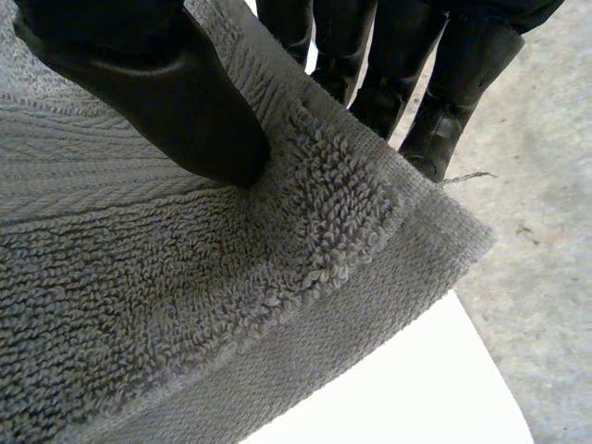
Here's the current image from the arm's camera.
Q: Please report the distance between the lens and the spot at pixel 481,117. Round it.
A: 43 cm
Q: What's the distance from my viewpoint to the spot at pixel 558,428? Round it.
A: 44 cm
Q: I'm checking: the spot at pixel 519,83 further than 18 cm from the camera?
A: Yes
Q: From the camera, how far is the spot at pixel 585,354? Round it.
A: 41 cm
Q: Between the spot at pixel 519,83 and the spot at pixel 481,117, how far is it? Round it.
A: 5 cm
